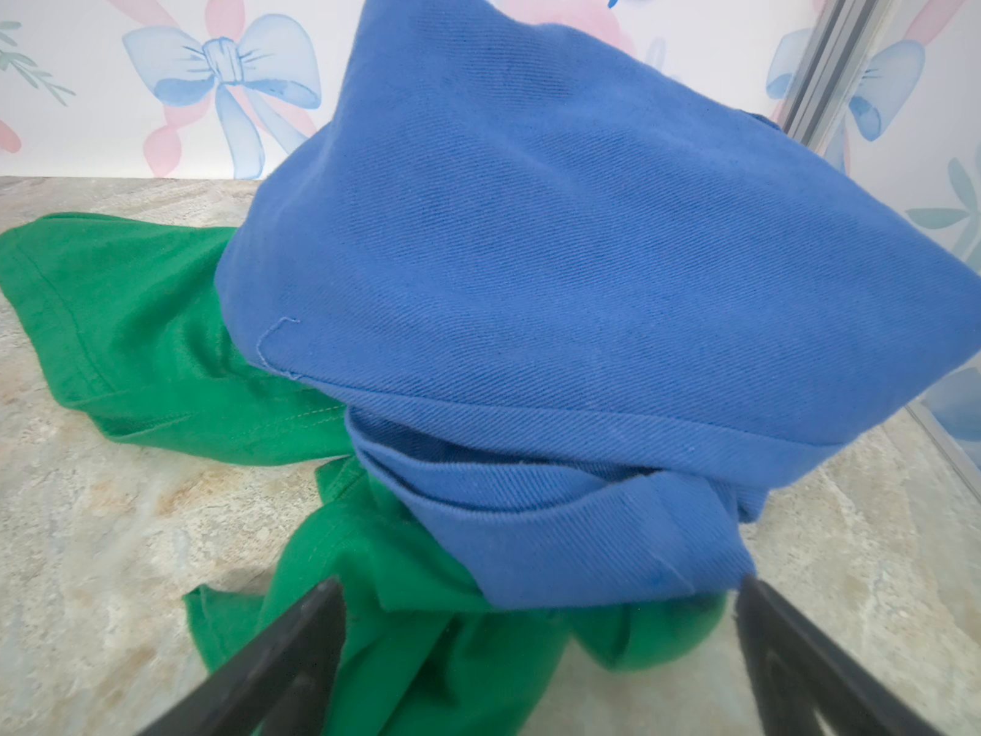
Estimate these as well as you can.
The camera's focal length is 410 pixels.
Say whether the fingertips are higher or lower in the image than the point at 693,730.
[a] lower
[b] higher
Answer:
[b] higher
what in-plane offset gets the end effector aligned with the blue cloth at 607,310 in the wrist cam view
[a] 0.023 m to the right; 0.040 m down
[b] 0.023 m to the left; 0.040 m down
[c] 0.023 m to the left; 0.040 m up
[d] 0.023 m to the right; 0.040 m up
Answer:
[d] 0.023 m to the right; 0.040 m up
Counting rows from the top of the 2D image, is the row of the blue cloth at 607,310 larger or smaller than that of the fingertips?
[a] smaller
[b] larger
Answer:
[a] smaller
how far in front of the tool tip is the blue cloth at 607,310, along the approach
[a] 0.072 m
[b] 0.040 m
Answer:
[a] 0.072 m
